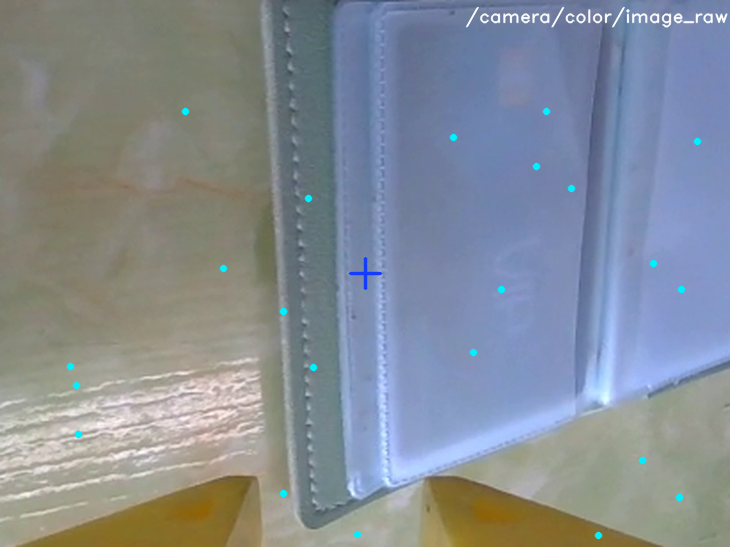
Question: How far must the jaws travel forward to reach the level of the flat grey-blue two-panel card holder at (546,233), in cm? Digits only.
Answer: 6.1

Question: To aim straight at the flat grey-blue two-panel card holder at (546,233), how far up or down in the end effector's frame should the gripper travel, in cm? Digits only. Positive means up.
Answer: +0.4

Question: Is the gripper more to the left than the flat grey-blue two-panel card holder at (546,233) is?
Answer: yes

